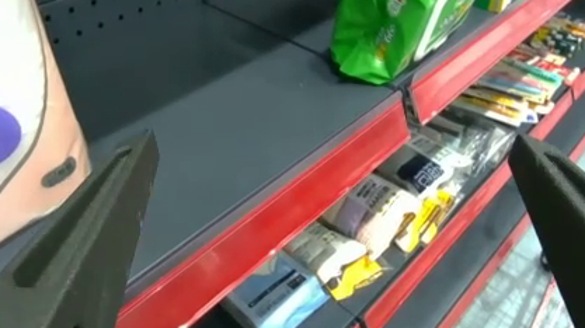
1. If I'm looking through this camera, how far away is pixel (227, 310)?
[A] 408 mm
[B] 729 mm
B
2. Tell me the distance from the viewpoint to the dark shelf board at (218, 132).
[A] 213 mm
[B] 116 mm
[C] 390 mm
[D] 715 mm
C
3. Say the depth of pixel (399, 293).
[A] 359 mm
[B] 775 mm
B
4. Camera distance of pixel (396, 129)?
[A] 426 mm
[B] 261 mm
A
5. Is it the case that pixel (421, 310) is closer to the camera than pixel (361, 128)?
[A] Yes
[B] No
B
